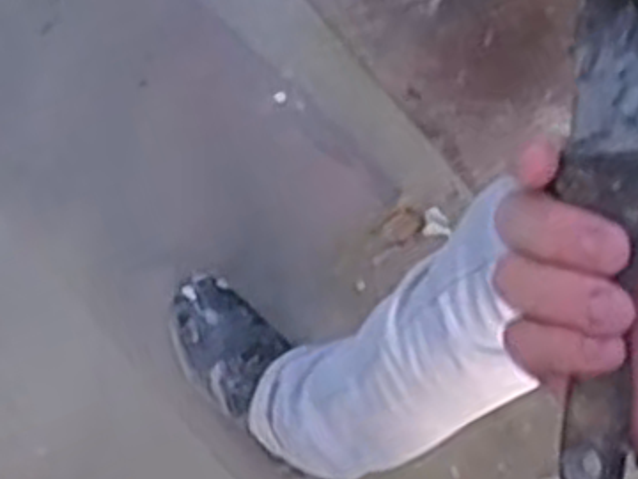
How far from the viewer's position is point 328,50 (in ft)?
5.277

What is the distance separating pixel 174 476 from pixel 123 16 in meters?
0.608

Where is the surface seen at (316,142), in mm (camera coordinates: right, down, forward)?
(-4, -124, 1550)

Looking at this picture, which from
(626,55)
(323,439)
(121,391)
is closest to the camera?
(626,55)

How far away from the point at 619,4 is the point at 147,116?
1.171 metres

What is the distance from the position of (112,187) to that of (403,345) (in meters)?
0.558

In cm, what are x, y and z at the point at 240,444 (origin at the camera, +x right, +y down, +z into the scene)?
(-9.0, 23.0, 138.9)

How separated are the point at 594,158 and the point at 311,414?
86.5 centimetres

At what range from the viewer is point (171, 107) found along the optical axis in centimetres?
154.6

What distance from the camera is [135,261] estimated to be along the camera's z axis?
1445 mm

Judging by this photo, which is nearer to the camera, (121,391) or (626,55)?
(626,55)

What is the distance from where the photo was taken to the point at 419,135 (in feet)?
5.119

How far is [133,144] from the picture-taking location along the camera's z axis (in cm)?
151.5

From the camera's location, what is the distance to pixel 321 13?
1.640m

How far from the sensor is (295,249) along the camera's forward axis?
1502 mm

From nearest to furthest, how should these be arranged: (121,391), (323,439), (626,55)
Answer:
(626,55)
(323,439)
(121,391)

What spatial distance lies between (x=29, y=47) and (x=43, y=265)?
31.4 centimetres

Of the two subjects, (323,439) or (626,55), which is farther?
(323,439)

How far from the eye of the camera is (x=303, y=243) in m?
1.510

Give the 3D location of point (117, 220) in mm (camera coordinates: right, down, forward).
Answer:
(-245, -23, 1469)

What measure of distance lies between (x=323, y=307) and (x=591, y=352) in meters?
1.073

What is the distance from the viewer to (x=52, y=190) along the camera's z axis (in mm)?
1482
